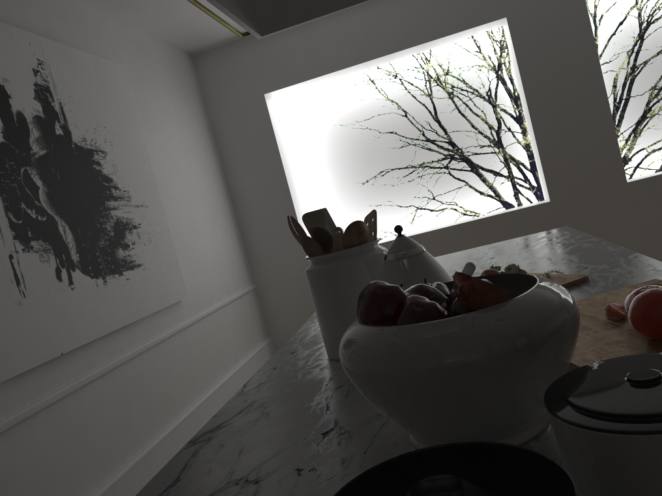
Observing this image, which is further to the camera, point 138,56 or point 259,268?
point 259,268

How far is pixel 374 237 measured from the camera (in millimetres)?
1158

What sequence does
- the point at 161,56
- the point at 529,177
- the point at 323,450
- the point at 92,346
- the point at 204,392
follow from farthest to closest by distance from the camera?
the point at 529,177 > the point at 161,56 > the point at 204,392 > the point at 92,346 > the point at 323,450

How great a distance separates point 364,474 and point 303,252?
12.6ft

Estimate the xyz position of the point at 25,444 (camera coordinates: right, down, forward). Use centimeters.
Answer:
(-103, 66, 195)

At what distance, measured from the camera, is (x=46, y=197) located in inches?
90.2

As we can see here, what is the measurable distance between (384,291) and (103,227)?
2.26 metres

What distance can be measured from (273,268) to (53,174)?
2.14 meters

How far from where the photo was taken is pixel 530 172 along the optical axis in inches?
169

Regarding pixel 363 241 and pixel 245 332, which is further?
pixel 245 332

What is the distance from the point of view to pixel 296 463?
27.8 inches

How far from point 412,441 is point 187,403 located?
2567 millimetres

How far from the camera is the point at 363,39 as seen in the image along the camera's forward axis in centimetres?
402

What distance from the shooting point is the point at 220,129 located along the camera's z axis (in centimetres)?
429

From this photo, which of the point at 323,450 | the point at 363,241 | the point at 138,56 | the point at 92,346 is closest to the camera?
the point at 323,450

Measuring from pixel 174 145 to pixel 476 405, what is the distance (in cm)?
336

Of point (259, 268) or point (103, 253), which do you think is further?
point (259, 268)

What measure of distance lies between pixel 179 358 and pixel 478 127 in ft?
8.96

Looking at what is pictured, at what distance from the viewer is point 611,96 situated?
13.5ft

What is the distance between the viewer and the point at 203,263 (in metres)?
3.61

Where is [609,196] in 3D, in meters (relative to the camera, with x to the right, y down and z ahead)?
(1.85, -0.34, 3.83)

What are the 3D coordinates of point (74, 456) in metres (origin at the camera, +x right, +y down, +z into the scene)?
(-0.96, 0.78, 2.16)

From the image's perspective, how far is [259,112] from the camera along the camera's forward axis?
4218 mm
